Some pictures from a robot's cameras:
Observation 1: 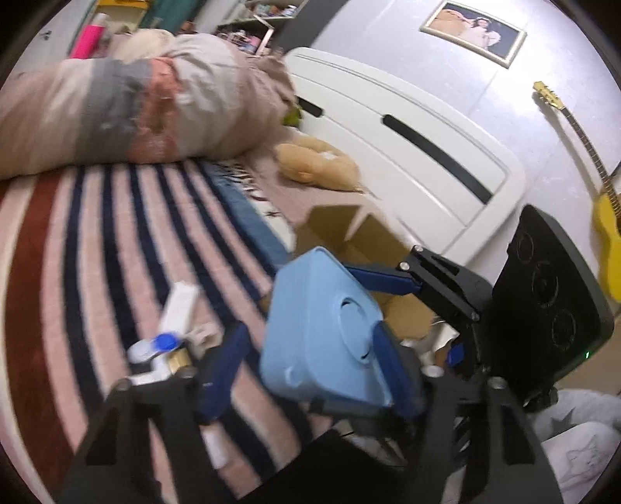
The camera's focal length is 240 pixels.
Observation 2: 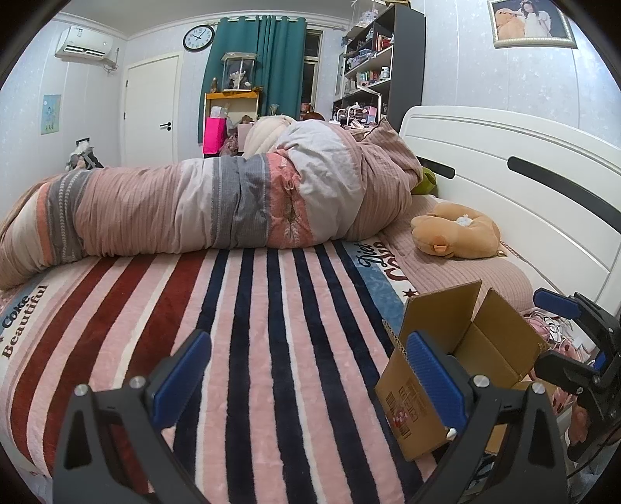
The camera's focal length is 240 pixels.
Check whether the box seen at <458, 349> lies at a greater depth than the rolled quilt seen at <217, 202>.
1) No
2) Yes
1
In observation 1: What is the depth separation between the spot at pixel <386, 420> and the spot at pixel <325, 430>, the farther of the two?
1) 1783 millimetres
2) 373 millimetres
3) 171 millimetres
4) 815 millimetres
3
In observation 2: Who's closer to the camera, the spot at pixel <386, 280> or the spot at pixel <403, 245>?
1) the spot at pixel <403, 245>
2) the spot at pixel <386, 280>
2
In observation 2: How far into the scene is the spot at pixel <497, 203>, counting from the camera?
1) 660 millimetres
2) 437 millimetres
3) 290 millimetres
1
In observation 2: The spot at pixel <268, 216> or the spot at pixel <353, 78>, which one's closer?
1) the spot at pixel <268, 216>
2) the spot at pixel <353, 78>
1
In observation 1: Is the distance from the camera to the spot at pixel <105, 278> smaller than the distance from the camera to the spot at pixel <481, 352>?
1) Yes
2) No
2
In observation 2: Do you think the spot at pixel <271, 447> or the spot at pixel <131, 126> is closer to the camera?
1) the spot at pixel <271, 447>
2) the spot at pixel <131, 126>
1
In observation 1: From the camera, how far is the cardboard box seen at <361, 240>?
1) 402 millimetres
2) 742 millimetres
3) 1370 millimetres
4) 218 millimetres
1
